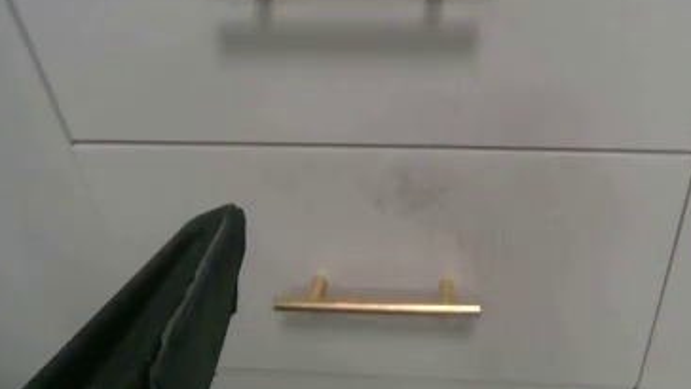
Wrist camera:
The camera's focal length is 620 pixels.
Give the depth of the drawer fronts at (382,219) relative to the camera. Tell me briefly.
=> The drawer fronts at (382,219) sits 16.6 inches from the camera.
what's the real distance the drawer fronts at (382,219) to pixel (333,14)
Tell me briefly.
=> distance from the drawer fronts at (382,219) to pixel (333,14) is roughly 5.6 inches
Which one is farther, camera-wise: pixel (598,361) or pixel (593,164)? Tell me briefly.
=> Depth comparison of pixel (598,361) and pixel (593,164): the farther is pixel (598,361).
Is pixel (471,158) less than 7 inches from the camera? (yes/no)
=> No
